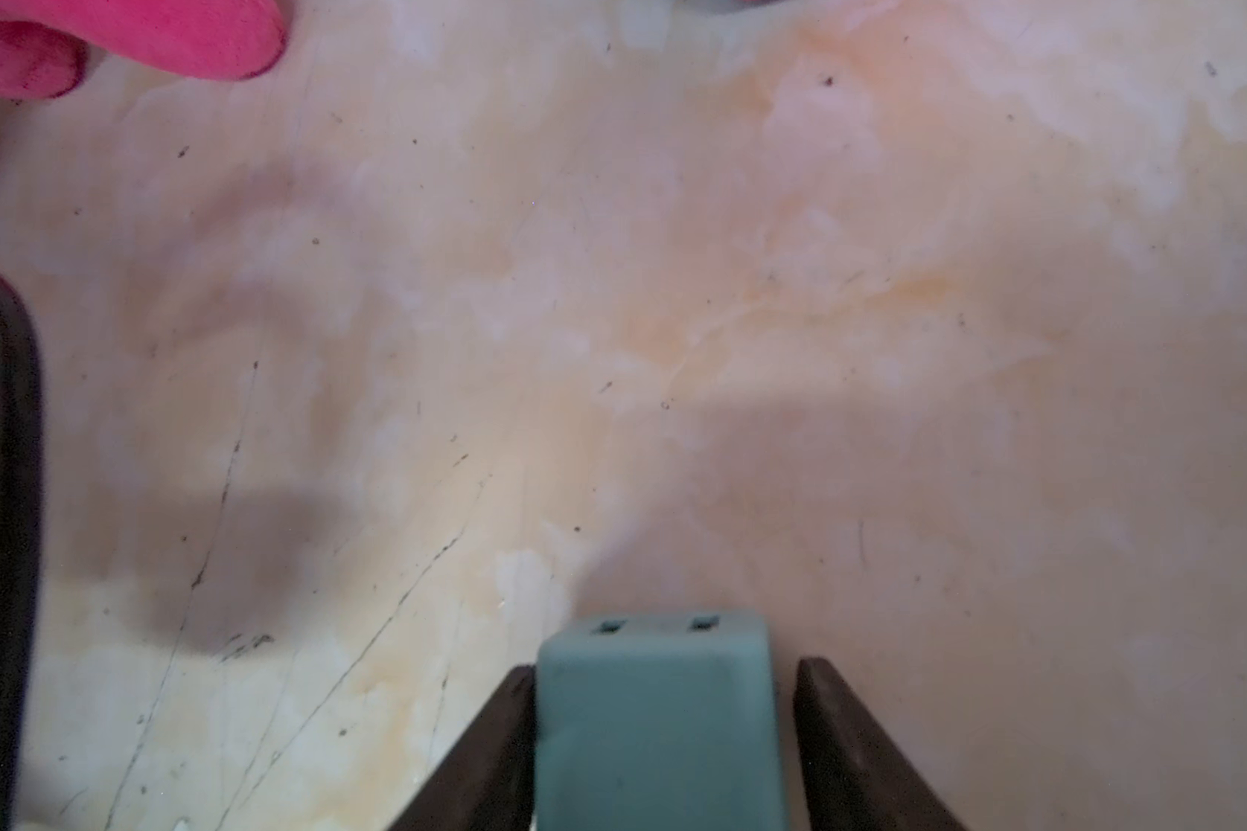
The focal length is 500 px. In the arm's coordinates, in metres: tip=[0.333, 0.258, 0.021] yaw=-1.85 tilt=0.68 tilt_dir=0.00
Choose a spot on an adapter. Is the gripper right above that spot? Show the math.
Adapter: at (657, 741)
Spot straight below the gripper: (667, 707)
Offset right in the image: about 0.002 m
Offset up in the image: about 0.000 m
Image right, in the arm's axes = (cos(yaw), sin(yaw)) = (cos(-1.85), sin(-1.85)) = (-0.276, -0.961)
Image up, in the arm's axes = (-sin(yaw), cos(yaw)) = (0.961, -0.276)
Move = offset right * image right + offset up * image up = 0.002 * (-0.276, -0.961) + 0.000 * (0.961, -0.276) = (-0.001, -0.002) m
New position = tip + move = (0.333, 0.258) + (-0.001, -0.002) = (0.332, 0.256) m
Length of the move = sqrt((-0.001)^2 + (-0.002)^2) = 0.002 m
Lined up (within 0.02 m)? 0.002 < 0.02, so yes
